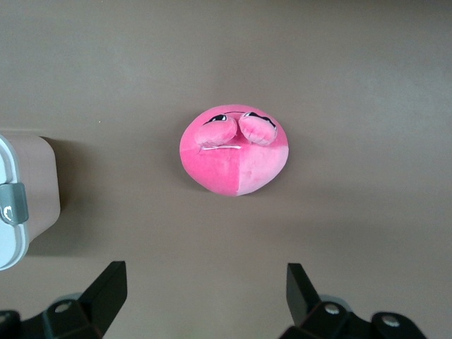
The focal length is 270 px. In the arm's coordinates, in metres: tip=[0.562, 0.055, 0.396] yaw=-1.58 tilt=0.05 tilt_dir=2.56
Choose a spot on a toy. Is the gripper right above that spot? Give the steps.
Toy: at (234, 147)
Where the gripper would land: (224, 180)
Offset right in the picture ≈ 0.017 m
Offset up in the picture ≈ 0.054 m
Picture right, in the arm's axes = (cos(yaw), sin(yaw)) = (cos(-1.58), sin(-1.58)) = (-0.009, -1.000)
Picture up, in the arm's axes = (-sin(yaw), cos(yaw)) = (1.000, -0.009)
Move = offset right * picture right + offset up * picture up = 0.017 * (-0.009, -1.000) + 0.054 * (1.000, -0.009) = (0.054, -0.017) m
New position = tip + move = (0.562, 0.055) + (0.054, -0.017) = (0.616, 0.038) m
Length of the move = sqrt(0.054^2 + (-0.017)^2) = 0.057 m
Lined up (within 0.02 m)? 0.057 >= 0.02, so no
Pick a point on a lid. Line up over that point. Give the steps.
Lid: at (13, 199)
Where the gripper would land: (224, 180)
Offset right in the picture ≈ -0.320 m
Offset up in the picture ≈ -0.020 m
Picture right, in the arm's axes = (cos(yaw), sin(yaw)) = (cos(-1.58), sin(-1.58)) = (-0.009, -1.000)
Picture up, in the arm's axes = (-sin(yaw), cos(yaw)) = (1.000, -0.009)
Move = offset right * picture right + offset up * picture up = -0.320 * (-0.009, -1.000) + (-0.020) * (1.000, -0.009) = (-0.017, 0.320) m
New position = tip + move = (0.562, 0.055) + (-0.017, 0.320) = (0.545, 0.375) m
Length of the move = sqrt((-0.017)^2 + 0.320^2) = 0.320 m
Lined up before the move (within 0.02 m)? 0.320 >= 0.02, so no
